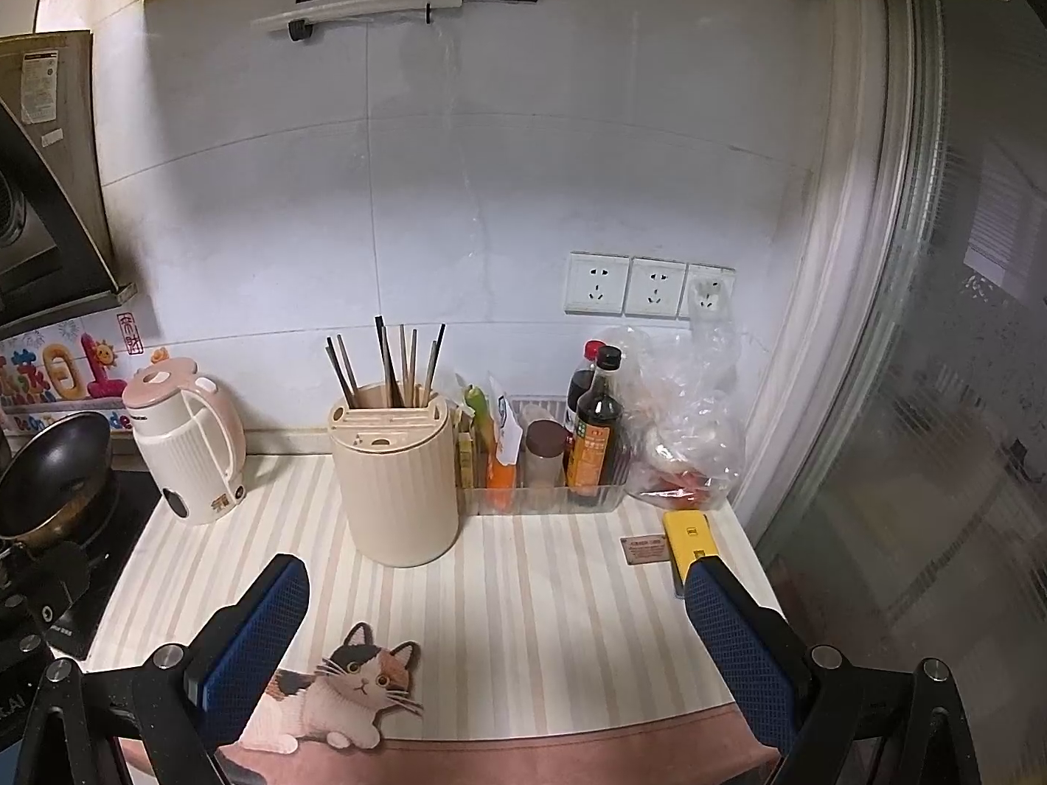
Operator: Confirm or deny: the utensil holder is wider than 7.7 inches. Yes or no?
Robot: No.
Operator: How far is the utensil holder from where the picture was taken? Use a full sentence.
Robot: In camera coordinates, the utensil holder has a depth of 18 inches.
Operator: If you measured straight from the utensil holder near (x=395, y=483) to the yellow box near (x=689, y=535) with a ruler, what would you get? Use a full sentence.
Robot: The real-world distance between the utensil holder and the yellow box is approximately 15 inches.
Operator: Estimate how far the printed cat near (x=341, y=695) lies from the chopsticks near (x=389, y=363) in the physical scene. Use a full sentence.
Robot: The actual distance between the chopsticks and the printed cat is close to 15 inches.
